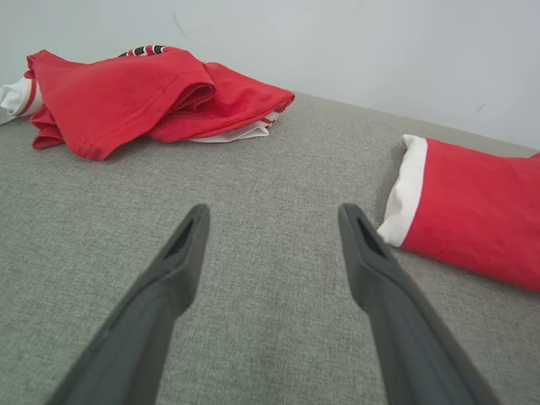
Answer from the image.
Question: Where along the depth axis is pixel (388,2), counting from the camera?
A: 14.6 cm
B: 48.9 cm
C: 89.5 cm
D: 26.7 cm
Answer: B

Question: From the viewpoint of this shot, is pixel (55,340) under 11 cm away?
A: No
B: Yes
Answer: A

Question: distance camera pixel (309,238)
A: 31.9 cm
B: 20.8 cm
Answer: B

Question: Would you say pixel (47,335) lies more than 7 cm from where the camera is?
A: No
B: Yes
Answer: B

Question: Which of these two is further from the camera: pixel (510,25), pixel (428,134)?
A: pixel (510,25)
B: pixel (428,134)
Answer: A

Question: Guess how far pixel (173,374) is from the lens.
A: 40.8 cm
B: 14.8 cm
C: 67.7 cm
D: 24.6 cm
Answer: B

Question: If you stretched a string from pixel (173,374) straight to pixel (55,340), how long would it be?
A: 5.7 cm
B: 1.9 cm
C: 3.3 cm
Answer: A

